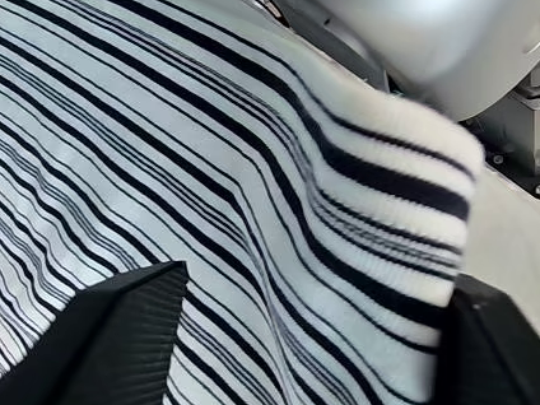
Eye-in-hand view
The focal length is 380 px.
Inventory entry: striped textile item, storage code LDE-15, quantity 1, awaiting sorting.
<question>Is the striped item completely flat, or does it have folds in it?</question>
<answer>It has folds in it and is not completely flat.</answer>
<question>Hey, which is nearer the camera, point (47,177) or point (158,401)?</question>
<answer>point (158,401)</answer>
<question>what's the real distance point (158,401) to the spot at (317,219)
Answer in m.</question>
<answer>0.054</answer>
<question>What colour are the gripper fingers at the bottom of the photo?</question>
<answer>Black</answer>
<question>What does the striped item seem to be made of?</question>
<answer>Soft knitted fabric</answer>
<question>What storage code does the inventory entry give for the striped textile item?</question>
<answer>The storage code given is LDE-15.</answer>
